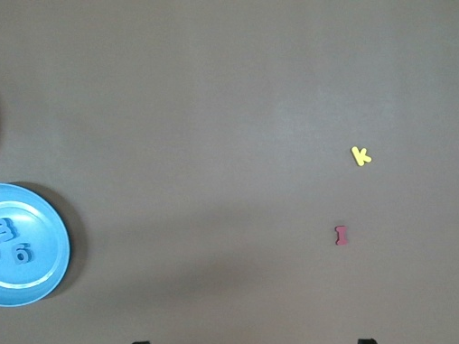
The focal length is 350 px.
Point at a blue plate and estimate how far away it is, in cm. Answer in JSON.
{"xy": [28, 243], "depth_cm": 56.2}
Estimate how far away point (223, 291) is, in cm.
59.5
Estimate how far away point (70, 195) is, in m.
0.560
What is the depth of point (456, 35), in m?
0.553
